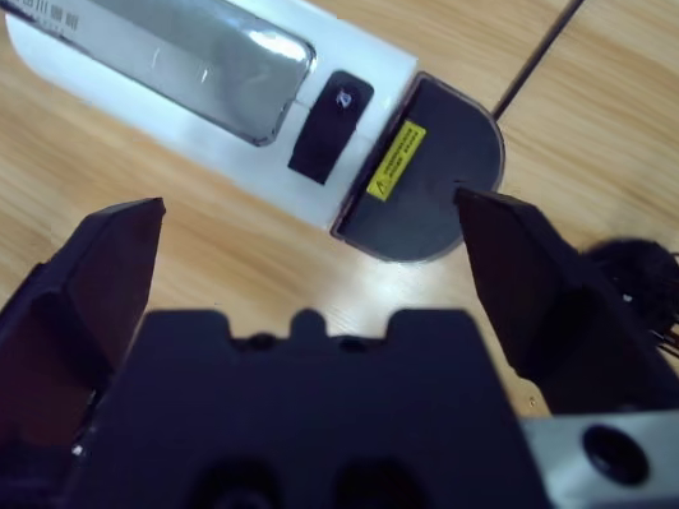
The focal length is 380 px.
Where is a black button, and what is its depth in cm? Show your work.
Position in the image: (328, 132)
Endpoints: (305, 175), (354, 77)
Span in the image = sqrt((354 - 305)^2 + (175 - 77)^2) = 110 px
True span ≈ 4.7 cm
Depth = focal length * true span / span in the image = 380 * 4.7 / 110 = 16.2 cm
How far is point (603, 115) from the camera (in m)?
0.349
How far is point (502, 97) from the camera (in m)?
0.358
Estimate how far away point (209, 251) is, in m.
0.410
